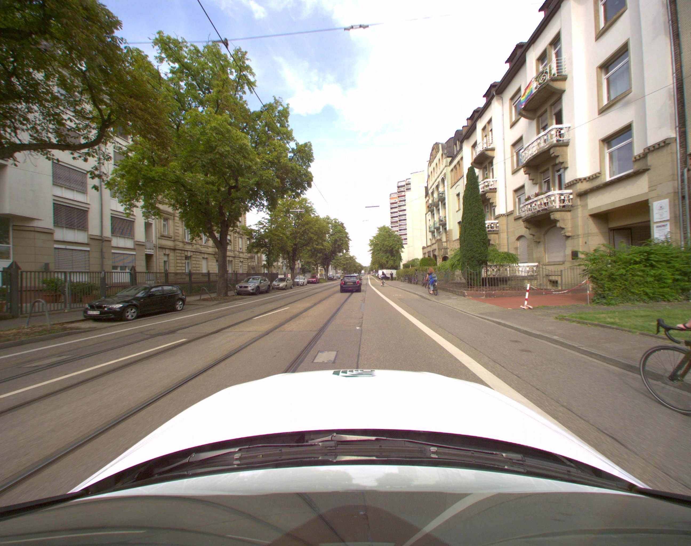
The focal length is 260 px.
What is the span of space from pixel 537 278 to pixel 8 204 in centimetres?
3179

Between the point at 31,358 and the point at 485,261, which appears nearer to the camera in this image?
the point at 31,358

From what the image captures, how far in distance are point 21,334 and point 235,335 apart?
22.0 feet

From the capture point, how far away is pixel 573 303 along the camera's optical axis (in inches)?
381

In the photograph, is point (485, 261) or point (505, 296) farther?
point (485, 261)

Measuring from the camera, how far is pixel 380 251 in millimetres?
66621

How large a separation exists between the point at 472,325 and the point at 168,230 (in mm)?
30492

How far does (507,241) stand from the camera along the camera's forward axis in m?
20.9

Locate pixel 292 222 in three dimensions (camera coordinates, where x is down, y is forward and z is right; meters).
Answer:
(-6.31, 33.55, -7.47)

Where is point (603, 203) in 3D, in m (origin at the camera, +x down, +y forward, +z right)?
(-3.15, 12.07, 11.81)

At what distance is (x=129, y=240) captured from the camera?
74.9 feet

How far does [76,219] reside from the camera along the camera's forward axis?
22.6m

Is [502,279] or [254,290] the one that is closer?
[502,279]

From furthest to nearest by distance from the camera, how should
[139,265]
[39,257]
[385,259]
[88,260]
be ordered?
[385,259]
[139,265]
[88,260]
[39,257]

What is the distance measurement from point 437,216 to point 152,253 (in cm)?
3642

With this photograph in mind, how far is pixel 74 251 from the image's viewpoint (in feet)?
59.9

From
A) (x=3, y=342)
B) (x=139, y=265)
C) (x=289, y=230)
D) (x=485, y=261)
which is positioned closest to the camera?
(x=3, y=342)

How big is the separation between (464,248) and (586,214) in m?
5.82

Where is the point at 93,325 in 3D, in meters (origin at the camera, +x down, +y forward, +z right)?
(2.01, 9.77, -9.68)

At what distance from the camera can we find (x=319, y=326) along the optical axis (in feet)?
25.1

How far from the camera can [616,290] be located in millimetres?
8877

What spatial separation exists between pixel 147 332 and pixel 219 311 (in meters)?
3.95

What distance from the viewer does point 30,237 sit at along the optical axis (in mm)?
16045
